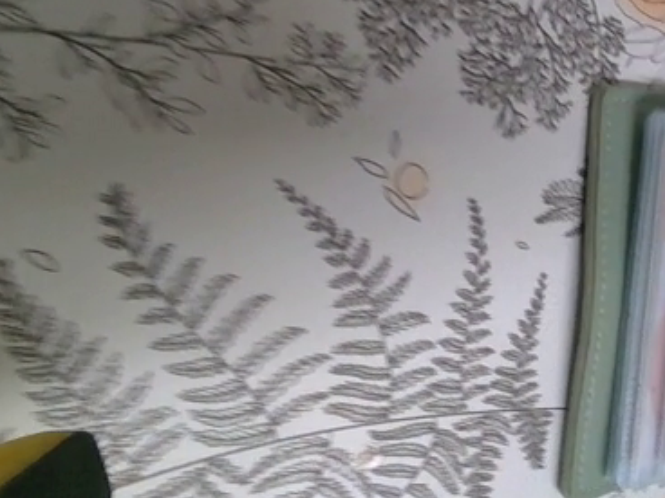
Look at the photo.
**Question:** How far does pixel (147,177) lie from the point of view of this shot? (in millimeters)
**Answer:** 120 millimeters

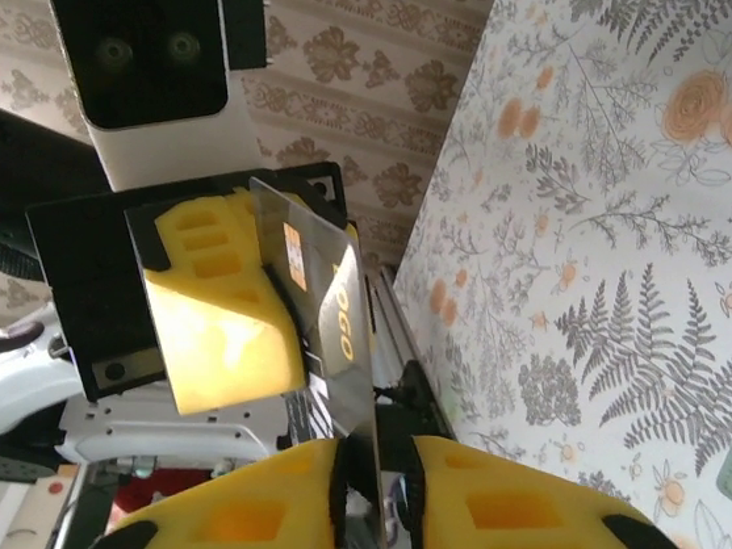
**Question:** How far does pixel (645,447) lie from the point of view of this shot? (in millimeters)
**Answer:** 277 millimeters

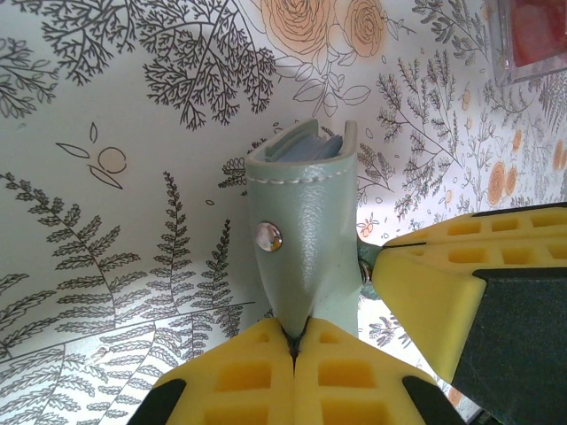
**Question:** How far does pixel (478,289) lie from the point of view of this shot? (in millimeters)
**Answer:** 85 millimeters

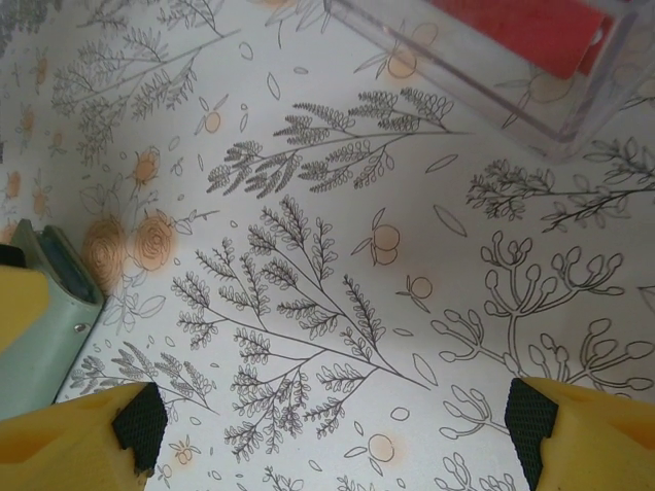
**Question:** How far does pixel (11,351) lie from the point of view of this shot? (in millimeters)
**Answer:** 212 millimeters

